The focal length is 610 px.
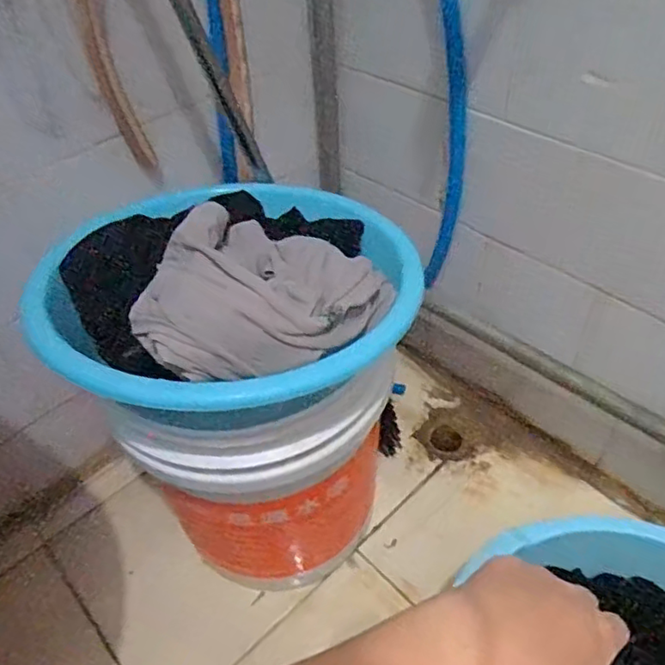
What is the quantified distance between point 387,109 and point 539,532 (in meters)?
0.54

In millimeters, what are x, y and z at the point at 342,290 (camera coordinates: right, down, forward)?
(8, -33, 484)

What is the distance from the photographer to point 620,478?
820 mm

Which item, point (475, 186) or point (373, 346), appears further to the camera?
point (475, 186)

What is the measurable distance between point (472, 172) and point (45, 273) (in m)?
0.47

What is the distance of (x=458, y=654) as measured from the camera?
26.4cm

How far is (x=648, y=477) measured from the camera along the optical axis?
31.68 inches

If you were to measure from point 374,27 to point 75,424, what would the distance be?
0.65 meters

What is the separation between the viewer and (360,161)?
837 mm

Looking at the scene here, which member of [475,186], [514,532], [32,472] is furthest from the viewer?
[32,472]

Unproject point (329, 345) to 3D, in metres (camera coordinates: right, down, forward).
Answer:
(-0.002, 0.010, 0.459)

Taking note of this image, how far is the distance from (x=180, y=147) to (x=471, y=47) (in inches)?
13.98

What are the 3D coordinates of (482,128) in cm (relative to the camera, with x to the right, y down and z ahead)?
(16.7, -22.8, 67.8)

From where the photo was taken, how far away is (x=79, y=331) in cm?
55.3

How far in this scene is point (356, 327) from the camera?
1.573 ft

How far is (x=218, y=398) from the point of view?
44.0 centimetres

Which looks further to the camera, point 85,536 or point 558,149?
point 85,536

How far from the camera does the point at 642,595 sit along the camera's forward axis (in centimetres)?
66.3

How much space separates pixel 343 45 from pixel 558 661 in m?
0.69

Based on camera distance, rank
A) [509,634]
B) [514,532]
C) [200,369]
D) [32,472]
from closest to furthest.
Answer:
[509,634] < [200,369] < [514,532] < [32,472]

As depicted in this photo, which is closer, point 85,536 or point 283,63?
point 283,63

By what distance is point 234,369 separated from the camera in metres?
0.44

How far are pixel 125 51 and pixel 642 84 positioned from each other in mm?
514
